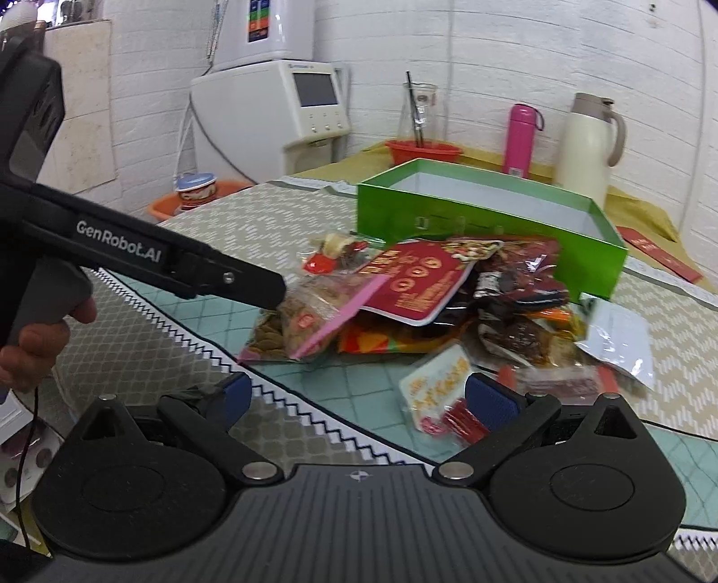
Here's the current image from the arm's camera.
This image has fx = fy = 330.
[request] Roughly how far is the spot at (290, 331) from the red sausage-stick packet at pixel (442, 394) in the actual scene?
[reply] My estimate is 90 mm.
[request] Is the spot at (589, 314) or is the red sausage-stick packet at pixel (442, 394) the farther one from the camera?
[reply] The spot at (589, 314), it's more distant.
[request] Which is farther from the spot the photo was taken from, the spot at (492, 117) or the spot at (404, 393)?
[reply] It would be the spot at (492, 117).
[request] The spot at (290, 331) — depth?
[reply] About 174 mm.
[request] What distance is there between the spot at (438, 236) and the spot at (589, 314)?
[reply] That's roughly 161 mm.
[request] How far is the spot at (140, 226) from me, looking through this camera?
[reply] 87 mm from the camera.
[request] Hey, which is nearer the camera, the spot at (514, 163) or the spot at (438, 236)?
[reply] the spot at (438, 236)
